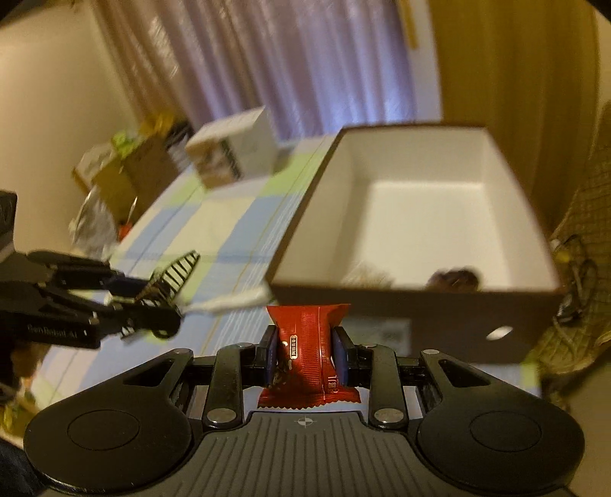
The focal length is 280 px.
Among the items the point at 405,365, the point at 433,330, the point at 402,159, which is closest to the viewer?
the point at 405,365

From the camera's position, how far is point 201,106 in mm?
1515

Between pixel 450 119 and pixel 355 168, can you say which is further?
pixel 450 119

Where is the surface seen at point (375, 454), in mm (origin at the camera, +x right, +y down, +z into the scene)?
(13, 35, 44)

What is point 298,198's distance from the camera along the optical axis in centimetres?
53.8

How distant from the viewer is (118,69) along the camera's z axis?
1356mm

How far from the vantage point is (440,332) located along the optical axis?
21.3 centimetres

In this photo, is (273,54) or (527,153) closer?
(527,153)

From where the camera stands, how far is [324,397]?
115 mm

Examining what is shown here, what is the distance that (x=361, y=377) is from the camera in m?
0.095

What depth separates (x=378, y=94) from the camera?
129.5 cm

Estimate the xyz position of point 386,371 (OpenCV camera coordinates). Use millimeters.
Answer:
(25, 32, 80)

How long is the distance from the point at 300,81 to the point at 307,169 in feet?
3.594

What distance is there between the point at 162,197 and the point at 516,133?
3.287 feet

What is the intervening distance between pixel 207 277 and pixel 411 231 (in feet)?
1.059

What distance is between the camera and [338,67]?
123.9 centimetres

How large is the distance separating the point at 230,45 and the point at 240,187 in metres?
1.175

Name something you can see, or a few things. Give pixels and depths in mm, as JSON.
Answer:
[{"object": "open brown box", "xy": [420, 306], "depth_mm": 197}, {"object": "red snack packet", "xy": [307, 344], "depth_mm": 126}]
